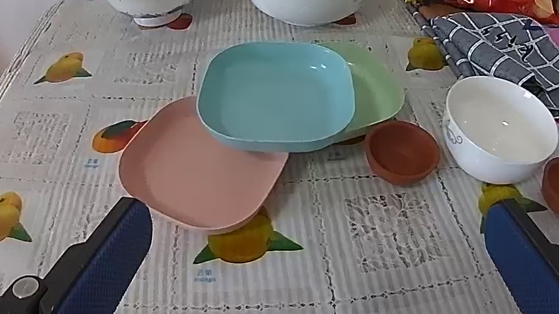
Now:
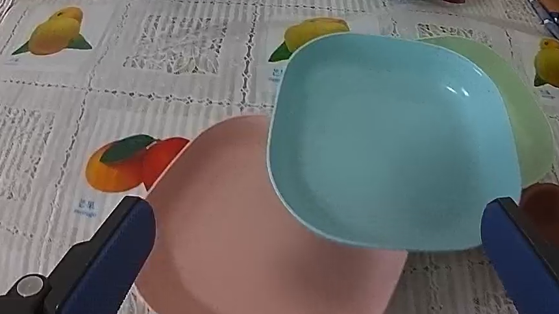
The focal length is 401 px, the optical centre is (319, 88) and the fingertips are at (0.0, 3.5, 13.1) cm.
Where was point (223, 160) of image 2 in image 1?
[177, 126]
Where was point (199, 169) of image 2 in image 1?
[162, 133]
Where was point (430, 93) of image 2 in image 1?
[302, 71]
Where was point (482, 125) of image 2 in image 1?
[335, 84]
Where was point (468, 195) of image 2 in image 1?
[325, 122]
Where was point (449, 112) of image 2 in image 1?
[314, 80]
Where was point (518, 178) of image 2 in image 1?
[354, 107]
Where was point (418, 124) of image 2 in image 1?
[294, 89]
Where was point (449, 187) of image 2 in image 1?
[313, 119]
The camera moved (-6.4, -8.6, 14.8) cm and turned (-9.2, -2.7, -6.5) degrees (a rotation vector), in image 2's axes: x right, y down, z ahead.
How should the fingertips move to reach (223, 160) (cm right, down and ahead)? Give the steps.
Same point in image 1: (177, 126)
Lens distortion: small
Corrected for the turn = (177, 126) rotated by (9.2, 2.7, 6.5) degrees = (198, 46)
Disparity in y = 46 - 160 = -114 px
Pixels from centre = 46 - 88 = -42 px
Depth = (focal length * move down - pixels from centre * move ahead) / disparity = (401 * (-8.6) - (-42) * 14.8) / (-114) = (-3448.6 - (-621.6)) / (-114) = -2827 / (-114) = 24.8 cm
Right of the camera ~ -6.1 cm
Down from the camera ~ 4.6 cm
From the fingertips = (right, down, depth) - fingertips = (-6.1, 4.6, 24.8) - (0.0, 3.5, 13.1) = (-6.1, 1.1, 11.7) cm
Between the fingers? no
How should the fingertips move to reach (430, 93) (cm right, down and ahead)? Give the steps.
Same point in image 1: (302, 71)
Lens distortion: small
Corrected for the turn = (302, 71) rotated by (9.2, 2.7, 6.5) degrees = (327, 5)
Disparity in x = 327 - 430 = -103 px
Pixels from centre = 327 - 319 = 8 px
Depth = (focal length * move right - pixels from centre * move ahead) / disparity = (401 * (-6.4) - 8 * 14.8) / (-103) = (-2566.4 - 118.4) / (-103) = -2684.8 / (-103) = 26.1 cm
Right of the camera ~ 7.4 cm
Down from the camera ~ 0.3 cm
From the fingertips = (right, down, depth) - fingertips = (7.4, 0.3, 26.1) - (0.0, 3.5, 13.1) = (7.4, -3.2, 13.0) cm
Between the fingers? no
